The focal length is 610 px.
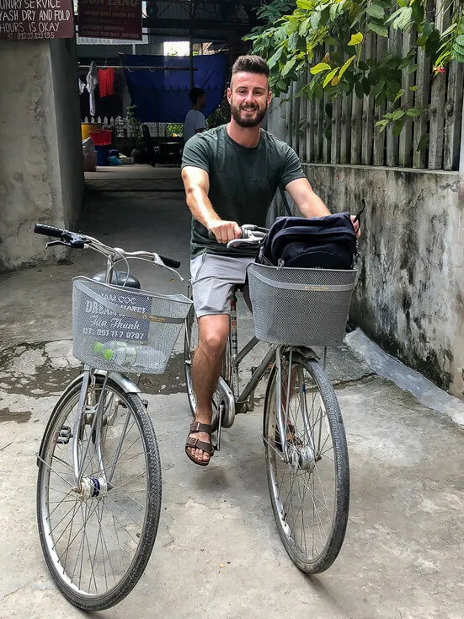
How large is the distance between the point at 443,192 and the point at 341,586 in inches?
90.4

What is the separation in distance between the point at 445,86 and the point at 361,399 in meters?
1.92

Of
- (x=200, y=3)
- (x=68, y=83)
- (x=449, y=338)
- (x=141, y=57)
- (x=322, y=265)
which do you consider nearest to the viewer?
(x=322, y=265)

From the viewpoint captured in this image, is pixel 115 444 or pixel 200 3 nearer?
pixel 115 444

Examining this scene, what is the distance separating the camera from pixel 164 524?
2598mm

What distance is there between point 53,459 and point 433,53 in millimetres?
2917

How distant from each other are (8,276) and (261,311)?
17.1ft

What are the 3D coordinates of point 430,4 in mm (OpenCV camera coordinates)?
(1176, -1802, 3644)

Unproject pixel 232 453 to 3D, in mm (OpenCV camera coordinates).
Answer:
(4, 755, 3233)

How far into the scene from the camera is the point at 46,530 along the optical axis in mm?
2312

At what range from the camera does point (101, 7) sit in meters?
10.8

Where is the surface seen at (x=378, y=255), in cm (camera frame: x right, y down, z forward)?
(105, -39, 443)

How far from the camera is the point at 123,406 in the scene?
91.2 inches

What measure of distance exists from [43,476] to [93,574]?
410 millimetres

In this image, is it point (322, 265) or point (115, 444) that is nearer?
point (322, 265)

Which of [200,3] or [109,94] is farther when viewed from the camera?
[109,94]

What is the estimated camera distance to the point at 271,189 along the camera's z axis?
3.04m

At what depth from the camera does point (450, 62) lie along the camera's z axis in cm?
349

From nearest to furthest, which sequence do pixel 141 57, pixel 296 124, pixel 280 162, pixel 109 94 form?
pixel 280 162 < pixel 296 124 < pixel 141 57 < pixel 109 94

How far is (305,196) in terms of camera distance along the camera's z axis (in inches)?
115

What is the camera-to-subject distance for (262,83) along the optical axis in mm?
2827

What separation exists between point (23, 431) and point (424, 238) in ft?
8.67

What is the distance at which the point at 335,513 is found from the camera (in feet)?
6.83
